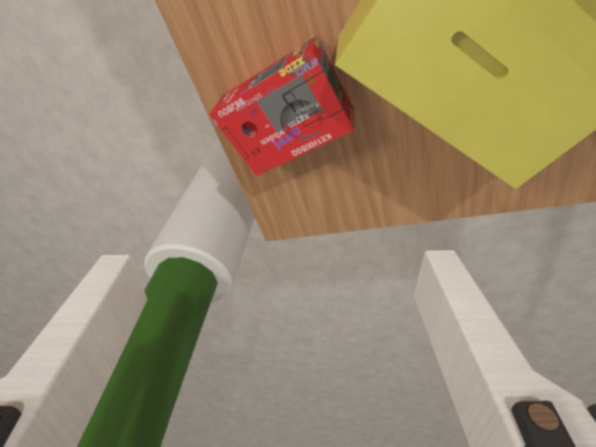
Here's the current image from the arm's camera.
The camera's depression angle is 48°.
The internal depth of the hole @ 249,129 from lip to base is 0.008 m.
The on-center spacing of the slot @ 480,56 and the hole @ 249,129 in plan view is 0.128 m.
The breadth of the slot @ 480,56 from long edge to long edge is 0.006 m.
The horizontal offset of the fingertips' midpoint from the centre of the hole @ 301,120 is 0.011 m.
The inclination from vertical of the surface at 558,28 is 90°.
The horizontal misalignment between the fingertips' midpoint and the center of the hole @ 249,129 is 0.044 m.
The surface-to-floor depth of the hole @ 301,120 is 0.004 m.
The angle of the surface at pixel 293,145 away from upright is 90°.
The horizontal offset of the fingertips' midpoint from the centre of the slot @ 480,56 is 0.084 m.
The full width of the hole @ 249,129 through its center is 0.010 m.
